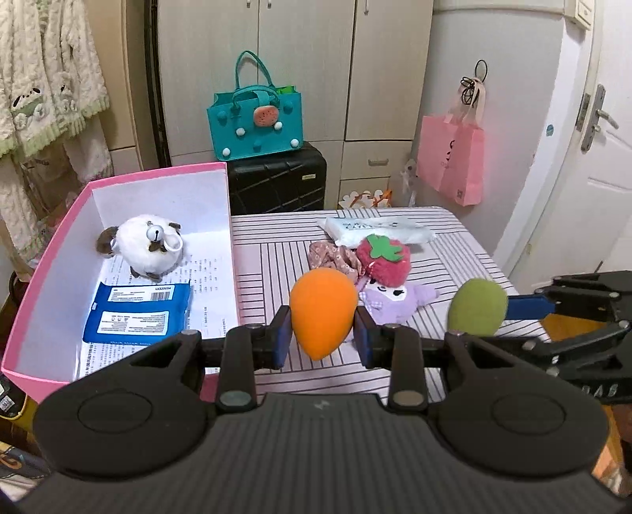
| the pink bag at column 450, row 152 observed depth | 932mm |
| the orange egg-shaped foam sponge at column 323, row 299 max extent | 49mm |
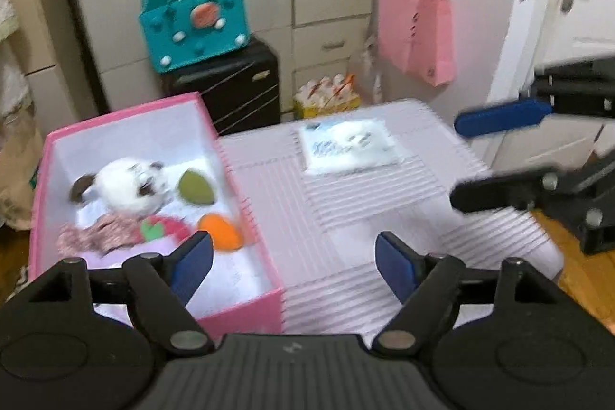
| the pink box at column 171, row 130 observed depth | 449mm |
